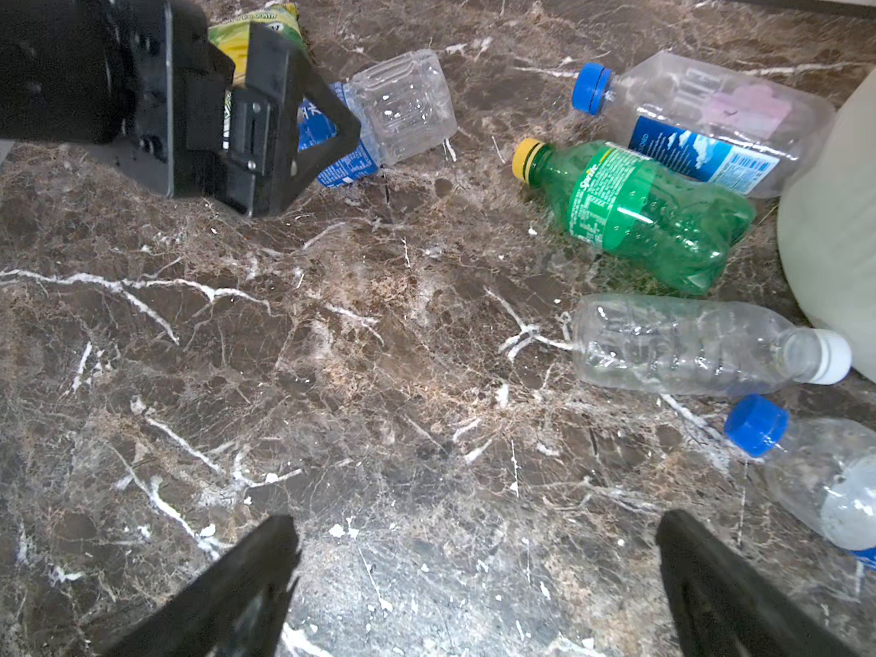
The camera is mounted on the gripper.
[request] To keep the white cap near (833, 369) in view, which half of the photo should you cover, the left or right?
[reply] Left
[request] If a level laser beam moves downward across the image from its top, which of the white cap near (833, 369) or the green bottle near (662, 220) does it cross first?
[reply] The green bottle
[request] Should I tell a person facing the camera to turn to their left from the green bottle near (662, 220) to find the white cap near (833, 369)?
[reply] Yes
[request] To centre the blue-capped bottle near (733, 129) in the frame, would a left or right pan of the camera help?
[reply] Right
